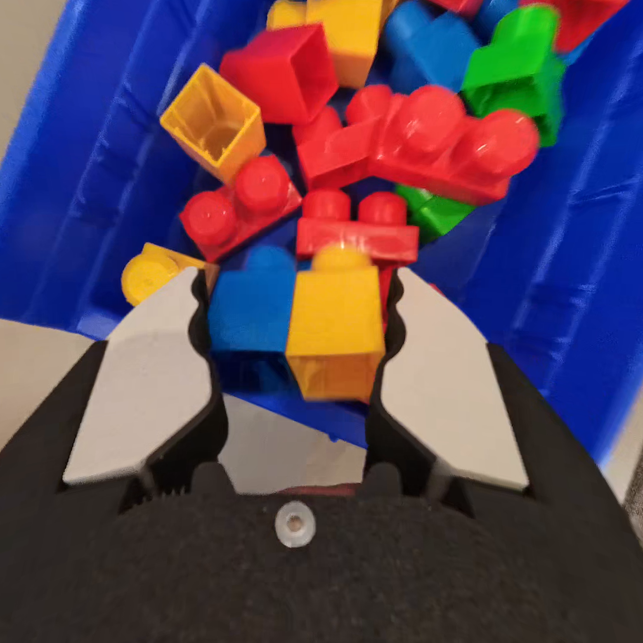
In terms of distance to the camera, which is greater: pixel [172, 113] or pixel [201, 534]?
pixel [172, 113]
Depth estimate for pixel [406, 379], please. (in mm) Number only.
81
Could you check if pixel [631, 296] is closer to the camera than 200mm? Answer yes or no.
yes
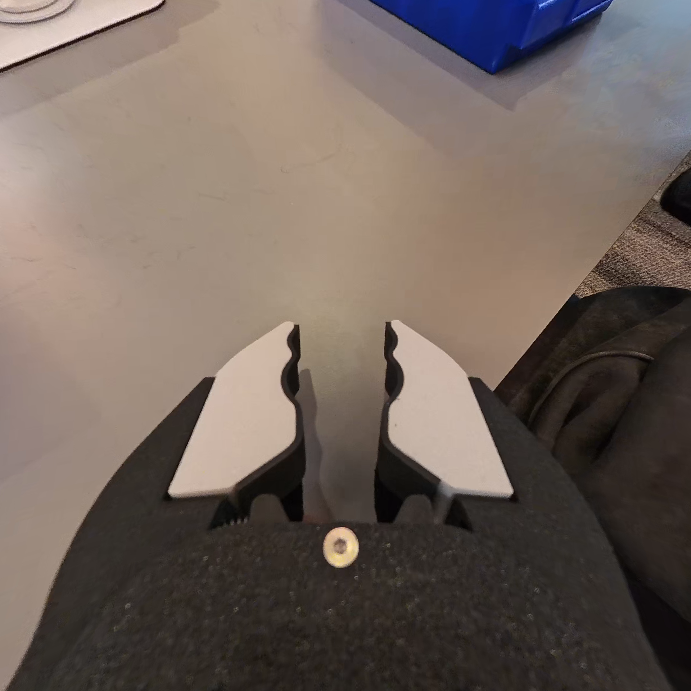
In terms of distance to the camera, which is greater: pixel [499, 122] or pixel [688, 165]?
pixel [688, 165]
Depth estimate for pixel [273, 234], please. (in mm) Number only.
201
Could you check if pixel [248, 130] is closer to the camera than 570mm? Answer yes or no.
yes
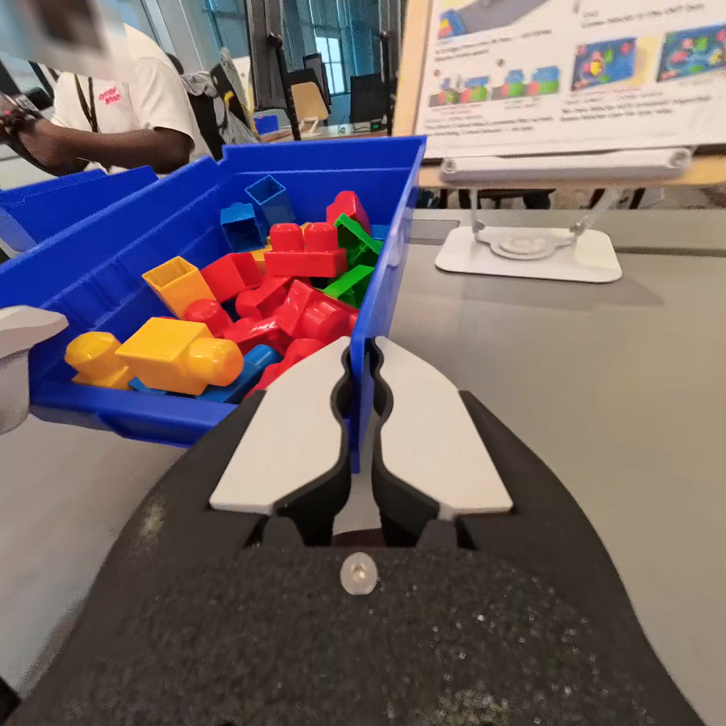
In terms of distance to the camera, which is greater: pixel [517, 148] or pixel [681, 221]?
pixel [681, 221]
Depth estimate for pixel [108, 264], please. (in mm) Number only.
213
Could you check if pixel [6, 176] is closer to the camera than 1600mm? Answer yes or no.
no
